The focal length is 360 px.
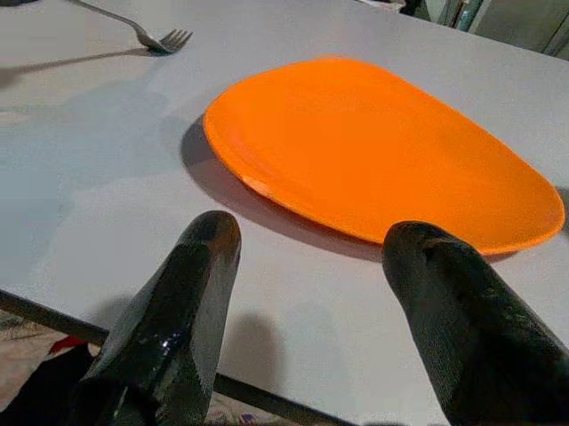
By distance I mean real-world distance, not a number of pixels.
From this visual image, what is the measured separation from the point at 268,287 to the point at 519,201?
175 millimetres

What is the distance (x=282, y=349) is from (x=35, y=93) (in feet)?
0.693

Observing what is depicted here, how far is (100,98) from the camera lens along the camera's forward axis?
0.743ft

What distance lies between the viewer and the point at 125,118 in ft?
0.707

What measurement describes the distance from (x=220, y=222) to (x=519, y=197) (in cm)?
21.7

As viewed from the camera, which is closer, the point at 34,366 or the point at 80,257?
the point at 80,257

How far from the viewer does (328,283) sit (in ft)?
0.518

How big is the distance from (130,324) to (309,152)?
183mm

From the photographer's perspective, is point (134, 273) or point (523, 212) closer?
point (134, 273)

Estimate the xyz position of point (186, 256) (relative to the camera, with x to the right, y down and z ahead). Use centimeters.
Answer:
(-2.0, 0.9, 7.2)

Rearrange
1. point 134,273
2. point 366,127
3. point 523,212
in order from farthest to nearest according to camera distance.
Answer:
point 366,127 > point 523,212 > point 134,273

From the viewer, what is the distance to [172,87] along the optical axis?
10.00 inches

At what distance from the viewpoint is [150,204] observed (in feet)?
0.554

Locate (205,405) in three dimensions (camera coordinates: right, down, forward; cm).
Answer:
(-1.6, 3.9, 7.2)

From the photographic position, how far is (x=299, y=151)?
0.745ft

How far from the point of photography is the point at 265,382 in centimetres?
12.5

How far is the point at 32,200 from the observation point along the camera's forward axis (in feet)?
0.516

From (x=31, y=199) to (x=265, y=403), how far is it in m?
0.131

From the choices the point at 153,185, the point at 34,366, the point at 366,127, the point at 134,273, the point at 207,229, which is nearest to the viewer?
the point at 207,229

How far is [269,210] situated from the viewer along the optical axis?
183 mm

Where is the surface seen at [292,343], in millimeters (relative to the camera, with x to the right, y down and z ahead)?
(3, 50, 136)

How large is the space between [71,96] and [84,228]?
0.115m

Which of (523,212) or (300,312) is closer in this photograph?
(300,312)
